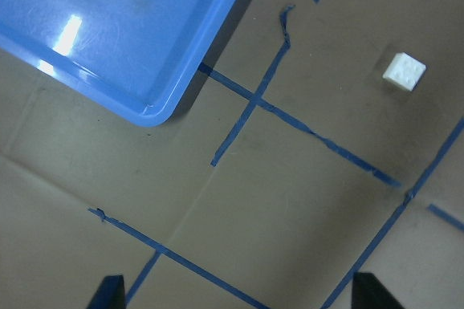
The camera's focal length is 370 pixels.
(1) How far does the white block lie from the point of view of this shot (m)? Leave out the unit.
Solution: 0.436
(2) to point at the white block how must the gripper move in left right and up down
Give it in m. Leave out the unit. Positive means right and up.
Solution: [0.217, 0.116]
